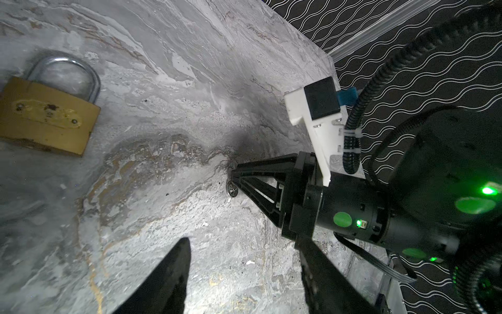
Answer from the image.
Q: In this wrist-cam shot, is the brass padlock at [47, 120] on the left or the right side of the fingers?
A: Left
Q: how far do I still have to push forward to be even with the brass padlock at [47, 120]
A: 0.055 meters
